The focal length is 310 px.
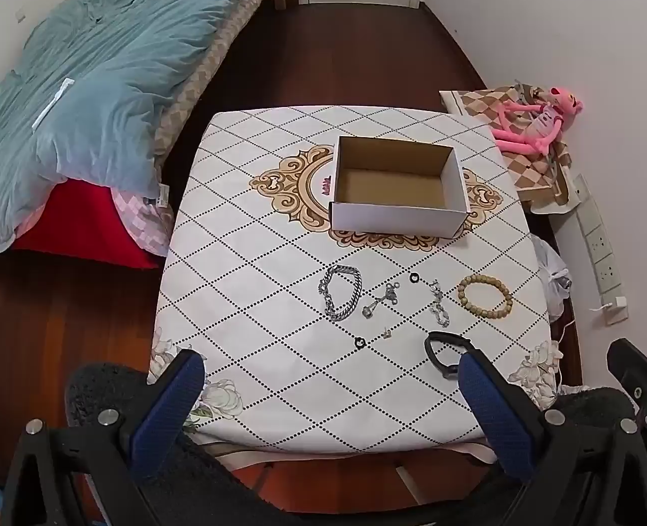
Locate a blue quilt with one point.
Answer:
[91,85]

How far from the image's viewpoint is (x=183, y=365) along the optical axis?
9.3cm

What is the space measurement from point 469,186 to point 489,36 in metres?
1.194

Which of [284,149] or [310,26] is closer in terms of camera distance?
[284,149]

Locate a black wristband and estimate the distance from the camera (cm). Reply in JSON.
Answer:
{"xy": [442, 354], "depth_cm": 35.9}

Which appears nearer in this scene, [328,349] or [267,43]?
[328,349]

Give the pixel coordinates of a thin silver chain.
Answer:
(437, 305)

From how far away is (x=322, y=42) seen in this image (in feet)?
4.745

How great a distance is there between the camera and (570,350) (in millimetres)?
693

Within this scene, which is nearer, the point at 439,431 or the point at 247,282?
the point at 439,431

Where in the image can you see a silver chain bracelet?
(342, 298)

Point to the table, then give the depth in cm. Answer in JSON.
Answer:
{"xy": [276, 372], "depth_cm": 35.7}

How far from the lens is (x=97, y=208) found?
1.675ft

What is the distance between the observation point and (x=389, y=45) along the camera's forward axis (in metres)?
1.430

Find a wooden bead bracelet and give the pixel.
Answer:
(485, 296)

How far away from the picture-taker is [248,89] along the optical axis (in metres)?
1.251

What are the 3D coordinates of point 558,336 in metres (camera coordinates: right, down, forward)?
(0.736, 0.231, 0.739)

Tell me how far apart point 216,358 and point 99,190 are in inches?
16.29

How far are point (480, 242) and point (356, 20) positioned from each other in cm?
199.2

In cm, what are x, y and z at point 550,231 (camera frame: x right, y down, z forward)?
(77.7, -10.6, 84.3)

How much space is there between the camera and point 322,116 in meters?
0.533

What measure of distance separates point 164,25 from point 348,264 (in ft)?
2.597

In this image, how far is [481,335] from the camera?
366 mm
